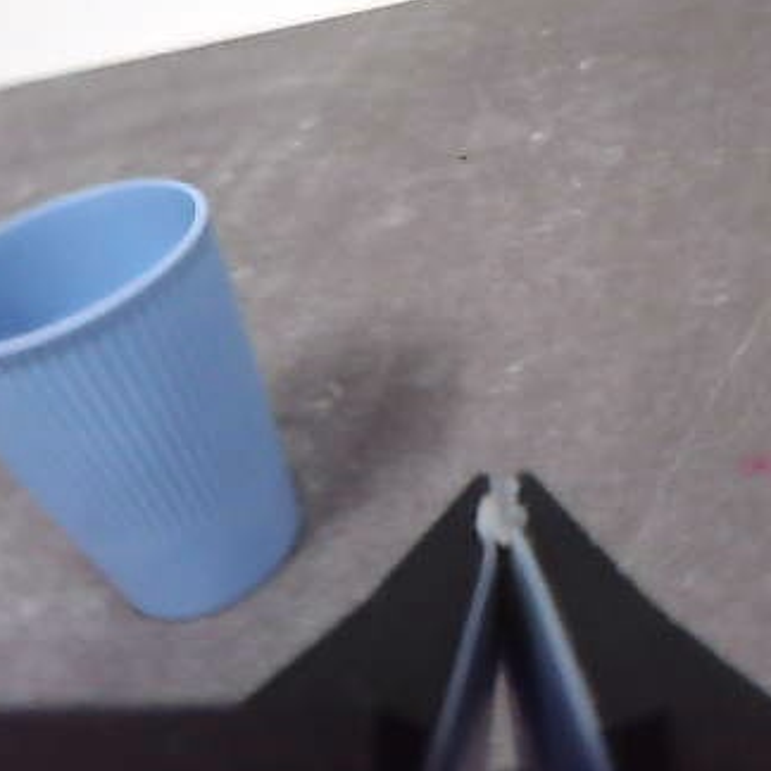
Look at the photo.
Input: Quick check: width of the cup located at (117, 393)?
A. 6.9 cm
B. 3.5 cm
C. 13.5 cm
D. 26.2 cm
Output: A
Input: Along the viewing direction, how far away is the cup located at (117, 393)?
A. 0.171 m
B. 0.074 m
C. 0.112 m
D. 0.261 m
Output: D
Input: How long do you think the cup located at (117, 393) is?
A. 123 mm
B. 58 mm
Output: A
